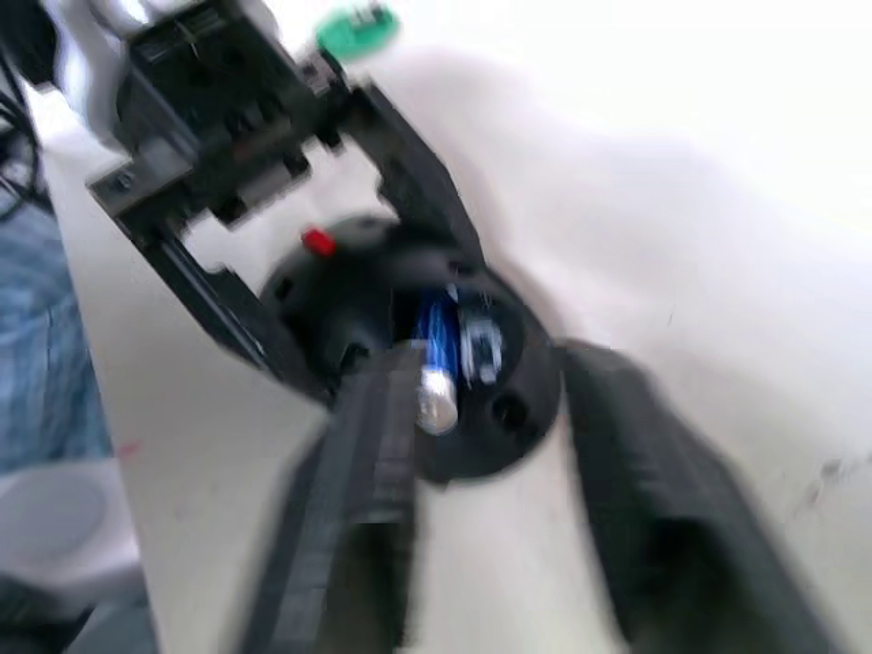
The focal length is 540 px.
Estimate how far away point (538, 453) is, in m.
0.15
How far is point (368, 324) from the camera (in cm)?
14.6
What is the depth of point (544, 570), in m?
0.13
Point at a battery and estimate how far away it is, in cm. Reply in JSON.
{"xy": [438, 330], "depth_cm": 14.4}
